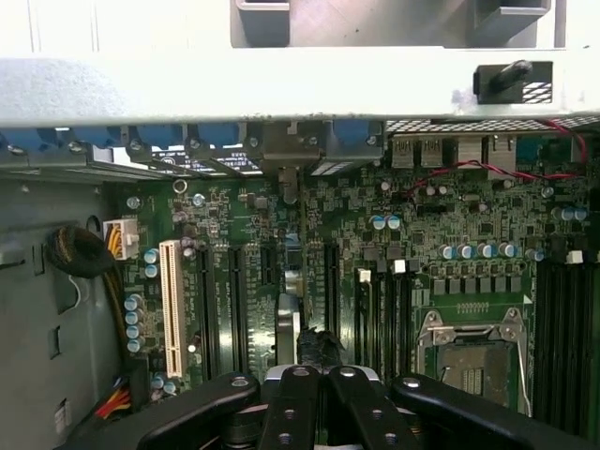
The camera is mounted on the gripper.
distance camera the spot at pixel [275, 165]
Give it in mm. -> Looks like 148mm.
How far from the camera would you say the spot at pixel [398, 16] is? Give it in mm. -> Approximately 247mm.
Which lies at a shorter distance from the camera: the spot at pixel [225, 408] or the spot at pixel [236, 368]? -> The spot at pixel [225, 408] is closer to the camera.
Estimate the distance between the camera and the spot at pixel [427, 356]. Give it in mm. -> Around 248mm.
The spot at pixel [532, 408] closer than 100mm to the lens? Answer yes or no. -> No
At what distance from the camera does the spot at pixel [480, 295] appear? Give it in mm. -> I'd estimate 247mm.
